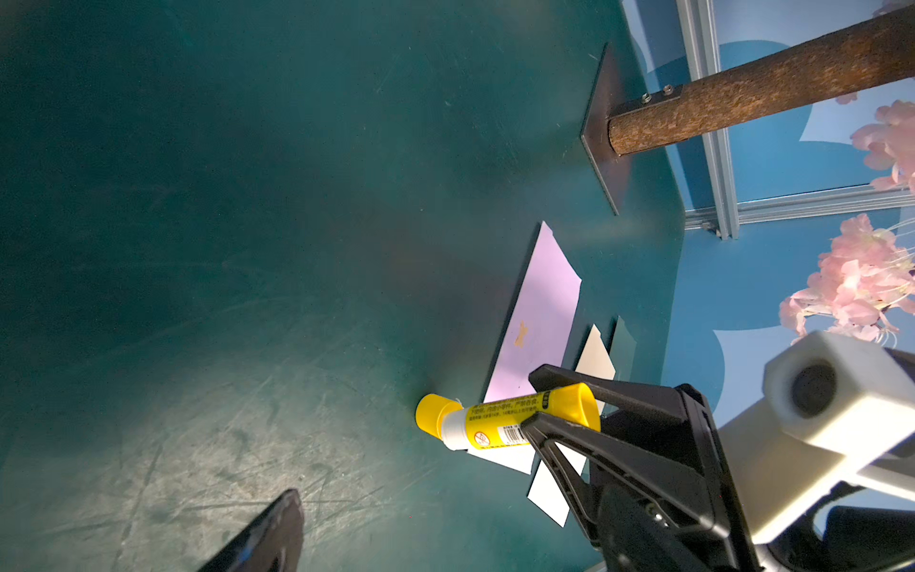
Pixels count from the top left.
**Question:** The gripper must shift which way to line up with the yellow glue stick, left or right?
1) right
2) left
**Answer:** 1

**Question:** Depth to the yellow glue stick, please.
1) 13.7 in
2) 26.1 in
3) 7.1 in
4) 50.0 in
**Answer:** 3

